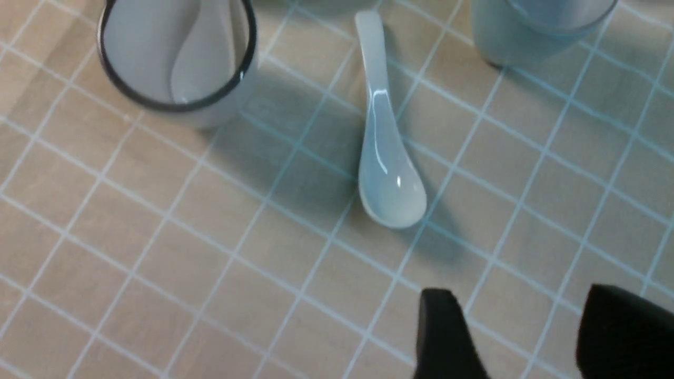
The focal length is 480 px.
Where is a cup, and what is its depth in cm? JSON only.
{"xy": [525, 29], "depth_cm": 25.5}
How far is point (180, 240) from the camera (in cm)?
29.9
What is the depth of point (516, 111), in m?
0.321
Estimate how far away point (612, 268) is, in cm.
31.1
